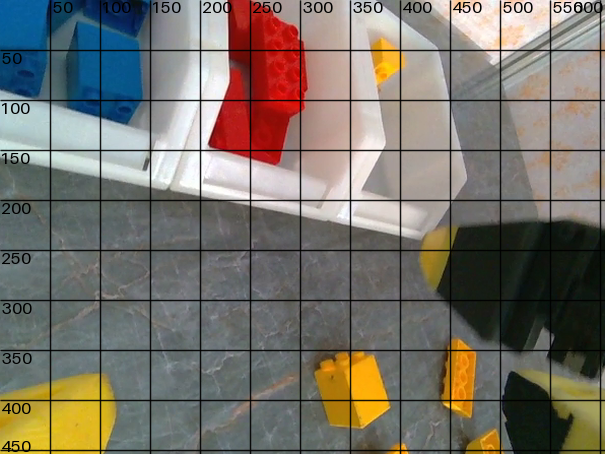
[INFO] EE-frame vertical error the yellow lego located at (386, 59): 6.7 centimeters up.
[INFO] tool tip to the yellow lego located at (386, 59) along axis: 30.4 centimeters.
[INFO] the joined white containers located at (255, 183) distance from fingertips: 16.9 centimeters.
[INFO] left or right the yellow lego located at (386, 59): Right.
